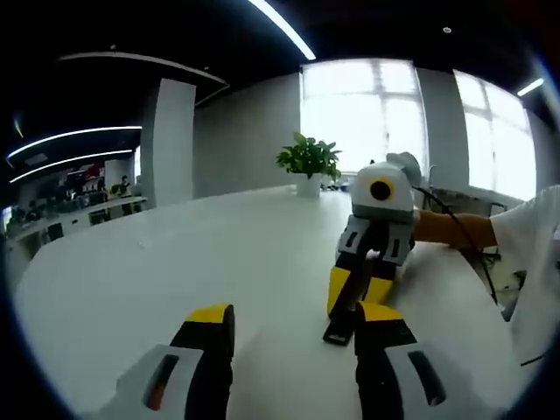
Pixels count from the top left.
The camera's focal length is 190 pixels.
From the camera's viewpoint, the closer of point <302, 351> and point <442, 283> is point <302, 351>.
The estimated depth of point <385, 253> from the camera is 173 mm.
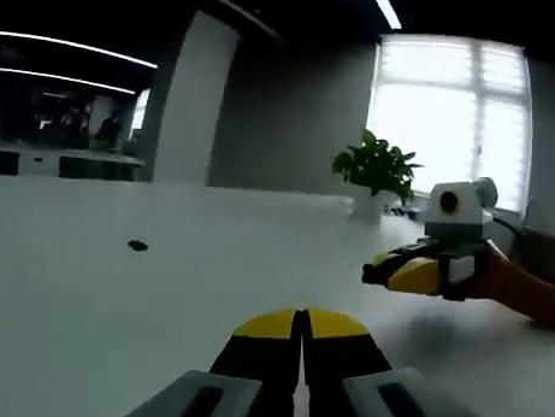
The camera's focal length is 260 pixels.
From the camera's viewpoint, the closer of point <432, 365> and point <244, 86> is point <432, 365>.
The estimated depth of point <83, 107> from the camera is 3447 mm.
